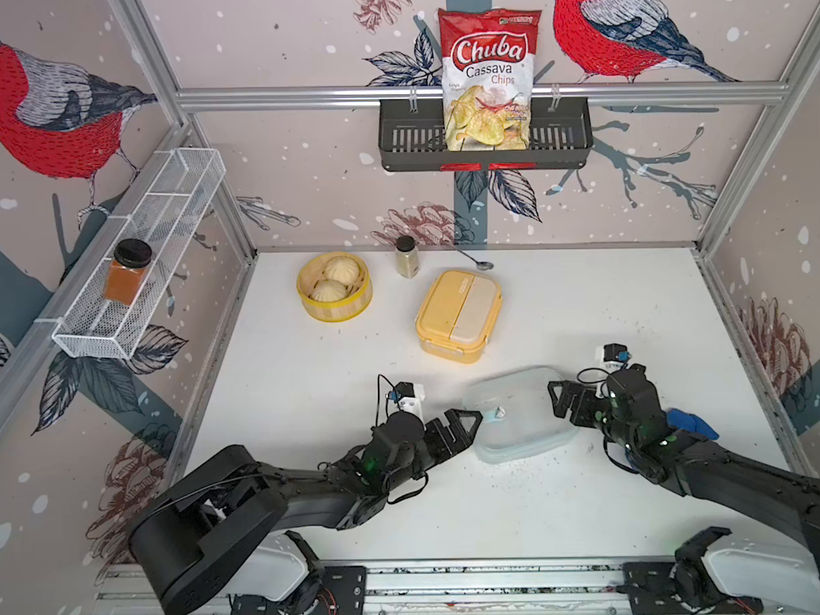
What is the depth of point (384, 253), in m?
1.23
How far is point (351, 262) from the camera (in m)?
1.13
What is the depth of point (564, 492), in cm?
85.2
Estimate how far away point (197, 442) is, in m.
0.92
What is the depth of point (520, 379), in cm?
93.0
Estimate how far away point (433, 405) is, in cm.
99.3
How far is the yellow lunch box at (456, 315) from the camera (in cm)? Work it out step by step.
Physical span ≈ 16.4 cm
Edge pixels: (419, 303), (493, 327)
Span in pixels = √((493 − 419)² + (327 − 303)²) = 78 px
Focal length ≈ 480 px
Depth = focal length × physical span / span in pixels = 480 × 16.4 / 78 = 100.9 cm
